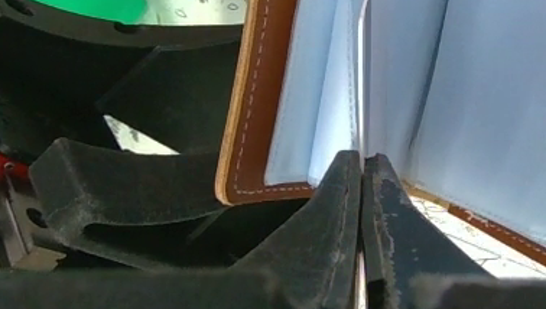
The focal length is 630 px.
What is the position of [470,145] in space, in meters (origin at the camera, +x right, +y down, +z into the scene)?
(0.047, -0.002, 0.144)

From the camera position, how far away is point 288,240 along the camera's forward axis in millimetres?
93

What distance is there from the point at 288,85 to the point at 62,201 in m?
0.051

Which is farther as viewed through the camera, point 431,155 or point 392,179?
point 431,155

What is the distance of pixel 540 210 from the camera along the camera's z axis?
5.14 inches

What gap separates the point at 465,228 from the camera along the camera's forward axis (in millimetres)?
224

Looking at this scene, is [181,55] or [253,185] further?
[181,55]

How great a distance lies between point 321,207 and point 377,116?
4.6cm

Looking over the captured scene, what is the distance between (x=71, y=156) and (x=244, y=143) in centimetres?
3.5

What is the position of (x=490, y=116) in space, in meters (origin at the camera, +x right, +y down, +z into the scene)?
(0.051, -0.009, 0.140)

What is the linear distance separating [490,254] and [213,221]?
0.112 metres

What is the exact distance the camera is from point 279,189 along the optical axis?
14.8cm

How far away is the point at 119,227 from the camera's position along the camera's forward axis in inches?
5.49

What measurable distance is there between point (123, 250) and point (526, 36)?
99 mm

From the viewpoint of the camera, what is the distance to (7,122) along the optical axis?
6.17 inches

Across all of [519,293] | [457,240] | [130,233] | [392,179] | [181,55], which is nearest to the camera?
[519,293]

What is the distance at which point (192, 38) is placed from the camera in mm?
204

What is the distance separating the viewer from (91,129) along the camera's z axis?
0.638 feet

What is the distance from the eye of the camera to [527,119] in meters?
0.133

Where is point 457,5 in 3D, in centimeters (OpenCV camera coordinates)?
(4.6, -3.7, 14.8)

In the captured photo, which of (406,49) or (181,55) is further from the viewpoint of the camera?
(181,55)

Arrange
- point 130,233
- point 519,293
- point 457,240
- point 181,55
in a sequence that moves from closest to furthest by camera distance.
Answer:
point 519,293 < point 130,233 < point 181,55 < point 457,240
